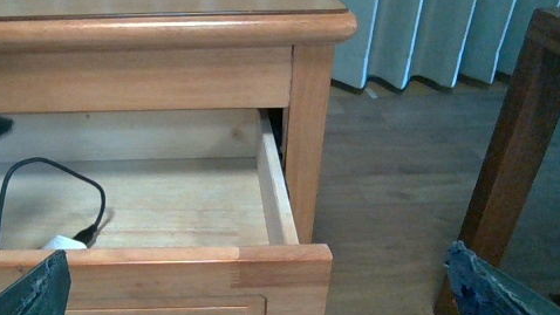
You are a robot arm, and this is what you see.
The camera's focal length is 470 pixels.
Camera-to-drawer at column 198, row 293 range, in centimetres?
Around 29.2 centimeters
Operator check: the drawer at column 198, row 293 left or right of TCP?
Left
